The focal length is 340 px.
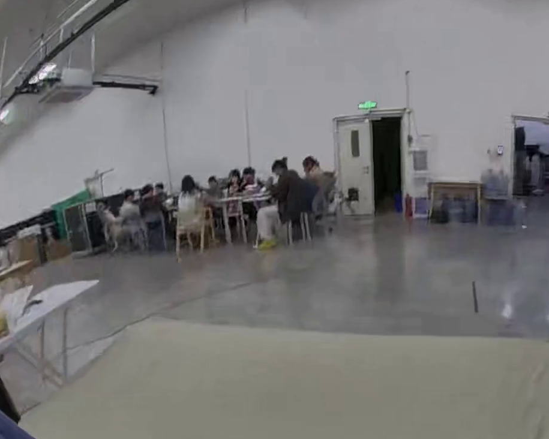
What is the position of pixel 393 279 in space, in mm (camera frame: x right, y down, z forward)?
(1102, 542, 3022)

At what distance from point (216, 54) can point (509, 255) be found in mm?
7611

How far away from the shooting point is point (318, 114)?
23.388ft

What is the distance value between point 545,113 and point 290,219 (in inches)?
207.83

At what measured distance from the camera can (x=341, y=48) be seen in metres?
6.708

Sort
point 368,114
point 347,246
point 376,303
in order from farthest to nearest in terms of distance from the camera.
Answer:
point 368,114 → point 347,246 → point 376,303

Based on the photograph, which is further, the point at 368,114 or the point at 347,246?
the point at 368,114

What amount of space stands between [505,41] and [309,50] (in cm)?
393.9

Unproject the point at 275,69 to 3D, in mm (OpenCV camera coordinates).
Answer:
(-169, -3328, 7391)

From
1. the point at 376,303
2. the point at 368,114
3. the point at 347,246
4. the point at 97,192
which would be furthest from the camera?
the point at 97,192

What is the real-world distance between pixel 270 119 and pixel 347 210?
2.666 m

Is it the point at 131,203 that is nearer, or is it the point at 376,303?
the point at 376,303

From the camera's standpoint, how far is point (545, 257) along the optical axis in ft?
10.378

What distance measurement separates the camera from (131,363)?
3.786 ft

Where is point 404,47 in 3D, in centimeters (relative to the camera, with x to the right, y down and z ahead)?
(226.6, -359.9, 616.0)

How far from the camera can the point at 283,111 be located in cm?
744.8

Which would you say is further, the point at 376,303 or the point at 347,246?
the point at 347,246

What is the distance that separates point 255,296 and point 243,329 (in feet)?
6.026

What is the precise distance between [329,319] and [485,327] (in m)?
1.098

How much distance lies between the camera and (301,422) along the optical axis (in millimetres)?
698

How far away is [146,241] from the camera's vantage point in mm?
6487

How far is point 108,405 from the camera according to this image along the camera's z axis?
35.61 inches

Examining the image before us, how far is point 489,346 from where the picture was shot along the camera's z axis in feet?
2.746
